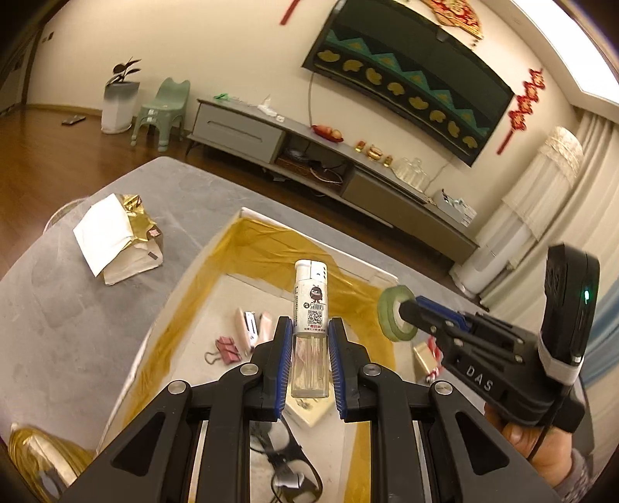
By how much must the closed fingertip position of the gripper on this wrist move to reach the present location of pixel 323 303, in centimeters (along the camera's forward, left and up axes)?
(0.1, -0.8, 1.2)

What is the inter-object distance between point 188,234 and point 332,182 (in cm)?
127.7

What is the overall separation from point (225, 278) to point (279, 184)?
143.2 centimetres

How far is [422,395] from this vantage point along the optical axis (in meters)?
0.064

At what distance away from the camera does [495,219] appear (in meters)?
1.473

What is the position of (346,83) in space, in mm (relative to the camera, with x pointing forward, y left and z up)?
(1216, -239, 1162)

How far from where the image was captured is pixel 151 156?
1283mm

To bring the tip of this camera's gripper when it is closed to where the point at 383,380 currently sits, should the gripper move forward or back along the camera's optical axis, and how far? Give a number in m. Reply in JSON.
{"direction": "back", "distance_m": 0.062}

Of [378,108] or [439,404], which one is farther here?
[378,108]

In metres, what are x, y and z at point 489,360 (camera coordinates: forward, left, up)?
(0.106, -0.111, -0.060)

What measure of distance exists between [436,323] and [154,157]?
5.935 ft

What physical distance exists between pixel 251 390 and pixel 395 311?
0.451 feet

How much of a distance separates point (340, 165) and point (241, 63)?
1.107m

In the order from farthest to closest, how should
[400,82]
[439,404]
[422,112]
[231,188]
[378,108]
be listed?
[378,108] → [422,112] → [400,82] → [231,188] → [439,404]

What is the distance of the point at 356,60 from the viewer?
1088 millimetres

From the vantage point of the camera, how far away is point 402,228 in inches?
61.11

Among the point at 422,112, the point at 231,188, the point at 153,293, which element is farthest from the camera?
the point at 422,112

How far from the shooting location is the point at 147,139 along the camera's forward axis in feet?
4.604

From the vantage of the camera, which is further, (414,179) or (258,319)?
(414,179)

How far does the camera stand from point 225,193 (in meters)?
0.491

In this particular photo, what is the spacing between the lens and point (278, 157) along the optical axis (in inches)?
56.29

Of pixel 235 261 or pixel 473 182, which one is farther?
pixel 473 182

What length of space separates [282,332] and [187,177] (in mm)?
514

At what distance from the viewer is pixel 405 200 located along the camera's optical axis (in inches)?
55.70

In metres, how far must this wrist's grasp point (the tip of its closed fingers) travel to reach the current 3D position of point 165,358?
0.149

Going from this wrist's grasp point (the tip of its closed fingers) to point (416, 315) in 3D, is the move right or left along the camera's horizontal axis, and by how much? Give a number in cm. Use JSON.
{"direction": "right", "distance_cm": 8.5}

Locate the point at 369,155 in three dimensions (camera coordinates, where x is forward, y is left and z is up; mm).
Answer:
(1562, -437, 775)
